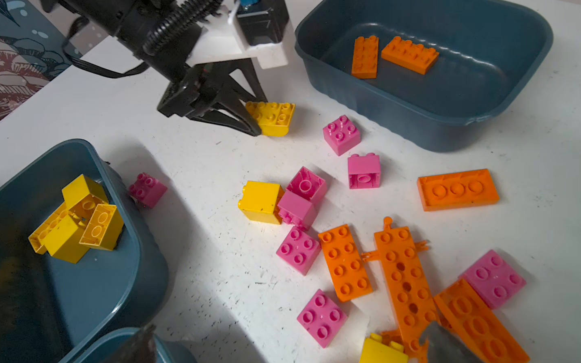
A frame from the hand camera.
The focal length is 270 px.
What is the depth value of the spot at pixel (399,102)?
257 millimeters
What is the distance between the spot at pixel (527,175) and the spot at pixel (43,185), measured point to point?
558 millimeters
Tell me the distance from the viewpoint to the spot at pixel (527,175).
264 millimeters
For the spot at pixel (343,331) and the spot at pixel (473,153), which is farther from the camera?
the spot at pixel (473,153)
